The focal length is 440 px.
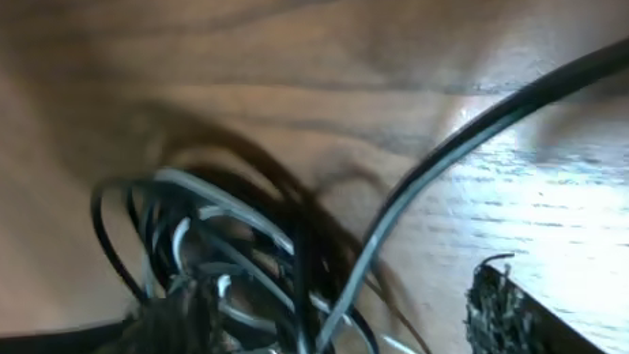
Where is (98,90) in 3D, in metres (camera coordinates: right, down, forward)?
(-0.093, -0.038, 0.194)

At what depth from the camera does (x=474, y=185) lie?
0.12 metres

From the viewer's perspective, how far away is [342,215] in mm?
153

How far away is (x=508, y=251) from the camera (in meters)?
0.12

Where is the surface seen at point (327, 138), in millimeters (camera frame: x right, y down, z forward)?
(4, -12, 137)

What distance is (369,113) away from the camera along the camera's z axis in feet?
0.40

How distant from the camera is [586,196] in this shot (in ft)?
0.34

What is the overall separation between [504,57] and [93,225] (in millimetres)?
256

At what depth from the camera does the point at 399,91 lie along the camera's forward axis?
0.11 m

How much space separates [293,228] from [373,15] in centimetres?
8.4

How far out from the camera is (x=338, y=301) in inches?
6.64

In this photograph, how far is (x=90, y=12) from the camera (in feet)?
0.55

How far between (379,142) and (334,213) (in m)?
0.04

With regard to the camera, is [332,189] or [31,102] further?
[31,102]

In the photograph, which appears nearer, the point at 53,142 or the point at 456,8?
the point at 456,8

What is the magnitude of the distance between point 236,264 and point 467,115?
0.11 metres

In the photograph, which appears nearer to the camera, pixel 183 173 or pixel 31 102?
pixel 183 173
